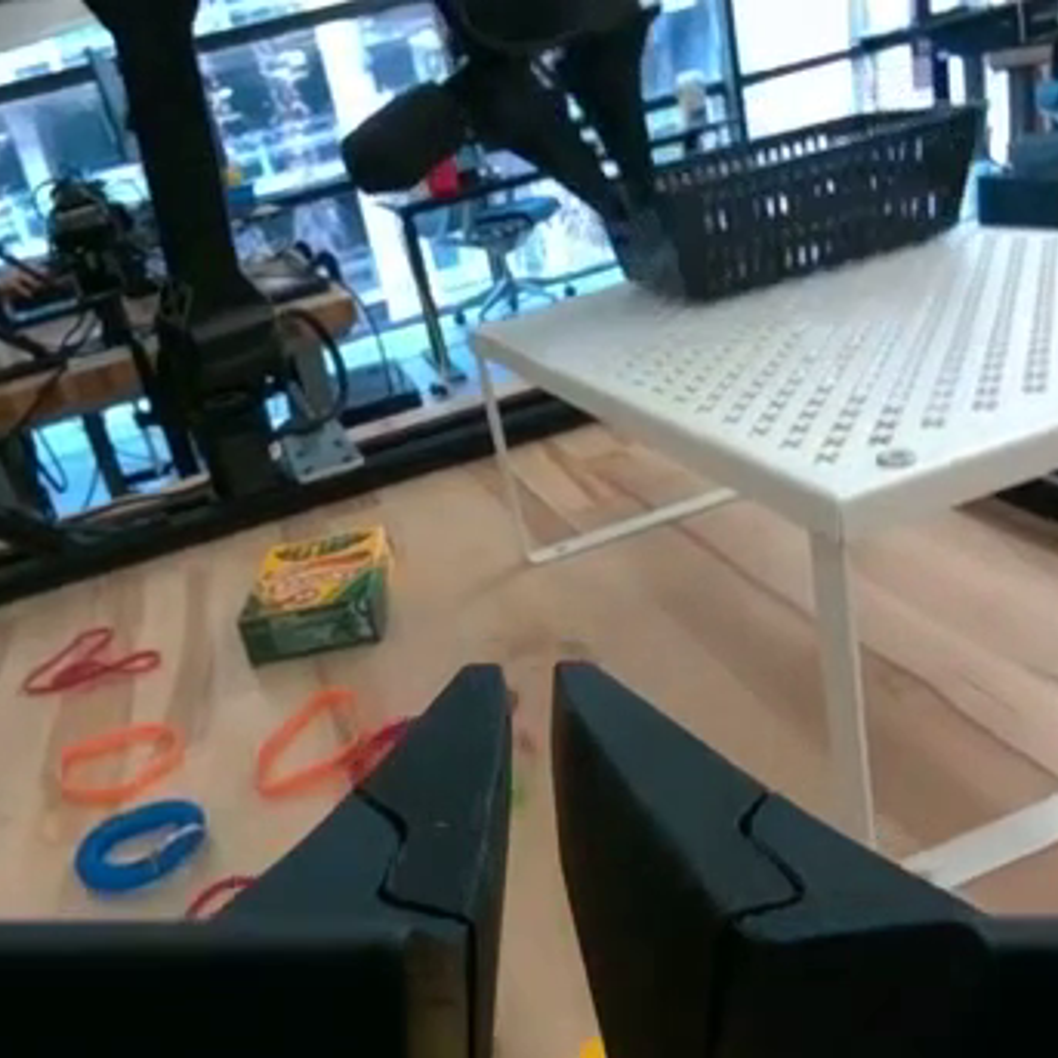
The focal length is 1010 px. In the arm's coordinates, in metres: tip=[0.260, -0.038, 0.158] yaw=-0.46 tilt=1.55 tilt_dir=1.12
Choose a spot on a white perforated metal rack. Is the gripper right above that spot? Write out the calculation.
White perforated metal rack: pixel (877, 390)
Going straight down, the gripper lands: below the image
Error right in the image: about 0.107 m
Error up in the image: about 0.195 m
Image right, in the arm's axes = (cos(yaw), sin(yaw)) = (cos(-0.46), sin(-0.46)) = (0.896, -0.444)
Image up, in the arm's axes = (-sin(yaw), cos(yaw)) = (0.444, 0.896)
Move = error right * image right + error up * image up = 0.107 * (0.896, -0.444) + 0.195 * (0.444, 0.896) = (0.182, 0.127) m
Target = tip + move = (0.260, -0.038) + (0.182, 0.127) = (0.442, 0.089) m
Length of the move = sqrt(0.182^2 + 0.127^2) = 0.222 m
Lined up (within 0.02 m)? 0.222 >= 0.02, so no
